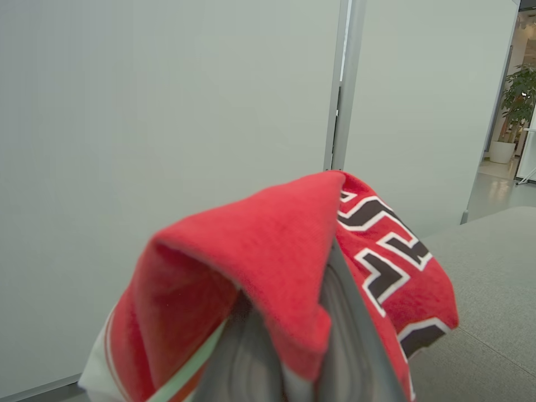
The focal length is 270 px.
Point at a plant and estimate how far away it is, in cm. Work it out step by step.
Pixel: (525, 80)
Edges: (509, 142), (526, 64)
Size in the image = √((526 − 509)² + (142 − 64)²) = 80 px
Actual size ≈ 113.0 cm
Distance from the camera = focal length × actual size / size in the image = 270 × 113.0 / 80 = 381.4 cm
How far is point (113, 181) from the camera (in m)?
0.507
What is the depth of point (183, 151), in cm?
56.4
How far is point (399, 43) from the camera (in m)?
0.820
